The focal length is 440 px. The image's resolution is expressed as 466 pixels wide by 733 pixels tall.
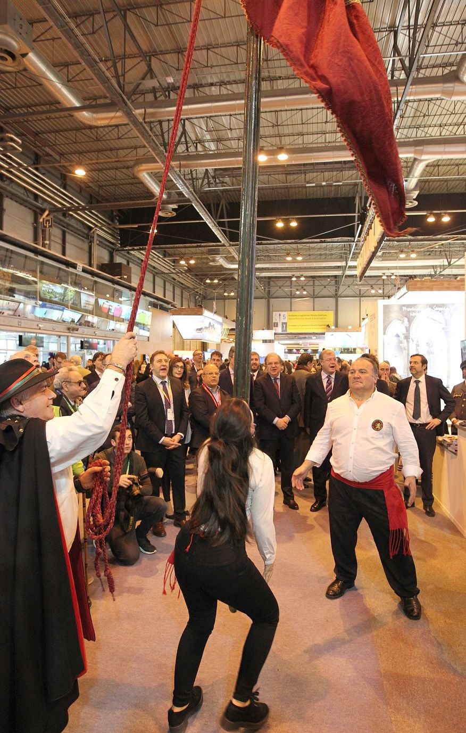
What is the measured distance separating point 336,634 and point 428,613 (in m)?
0.68

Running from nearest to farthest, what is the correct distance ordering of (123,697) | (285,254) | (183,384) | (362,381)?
(123,697) < (362,381) < (183,384) < (285,254)

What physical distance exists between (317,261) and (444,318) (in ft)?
32.9

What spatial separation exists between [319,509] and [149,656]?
285cm

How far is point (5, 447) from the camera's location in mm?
1311

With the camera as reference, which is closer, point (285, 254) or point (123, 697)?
point (123, 697)

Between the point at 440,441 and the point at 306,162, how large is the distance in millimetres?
6092

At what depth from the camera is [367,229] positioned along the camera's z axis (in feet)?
36.9

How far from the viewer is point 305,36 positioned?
1.40 metres

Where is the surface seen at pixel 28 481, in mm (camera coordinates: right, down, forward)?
(-616, 347, 1315)

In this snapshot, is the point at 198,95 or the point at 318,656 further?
the point at 198,95

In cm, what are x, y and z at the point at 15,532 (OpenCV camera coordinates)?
(-65, 50, 131)

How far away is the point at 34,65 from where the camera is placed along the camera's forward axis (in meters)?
5.49

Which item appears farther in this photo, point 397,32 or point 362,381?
point 397,32

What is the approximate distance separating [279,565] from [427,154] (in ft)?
25.9

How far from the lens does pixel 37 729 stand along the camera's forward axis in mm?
1341

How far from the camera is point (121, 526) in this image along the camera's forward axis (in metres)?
3.47

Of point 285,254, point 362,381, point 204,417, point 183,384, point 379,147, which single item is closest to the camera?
point 379,147

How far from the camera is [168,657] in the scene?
240 centimetres

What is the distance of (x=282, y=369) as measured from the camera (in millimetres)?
5598

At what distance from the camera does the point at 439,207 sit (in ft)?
42.3

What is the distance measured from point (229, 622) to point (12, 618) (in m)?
1.79

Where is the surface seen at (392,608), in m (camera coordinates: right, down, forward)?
(1.06, 1.61, 2.90)
